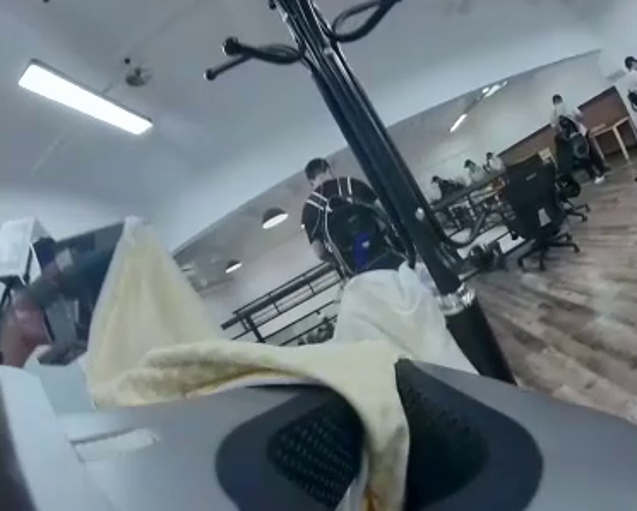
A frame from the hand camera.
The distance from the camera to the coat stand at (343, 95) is 29.3 cm.
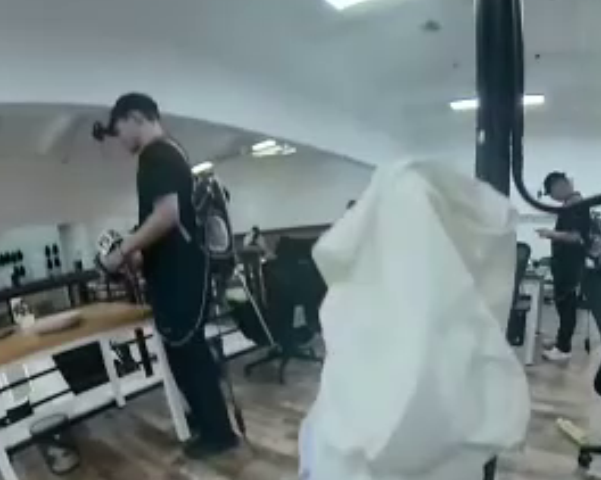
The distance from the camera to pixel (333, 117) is 442.7 cm.
